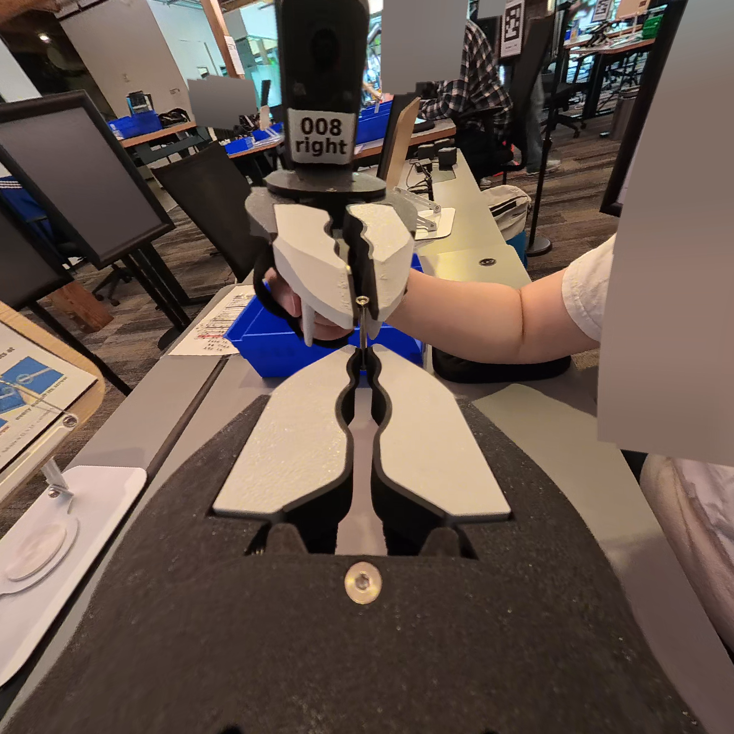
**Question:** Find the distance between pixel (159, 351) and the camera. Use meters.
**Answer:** Roughly 2.135 m

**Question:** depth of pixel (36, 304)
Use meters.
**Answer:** Roughly 0.842 m

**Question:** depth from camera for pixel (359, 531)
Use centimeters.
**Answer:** Roughly 32.2 cm

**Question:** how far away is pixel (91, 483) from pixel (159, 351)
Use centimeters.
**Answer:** Roughly 200.9 cm

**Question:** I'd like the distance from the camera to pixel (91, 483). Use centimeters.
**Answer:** Roughly 44.1 cm

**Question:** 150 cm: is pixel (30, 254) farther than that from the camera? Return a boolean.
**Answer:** False

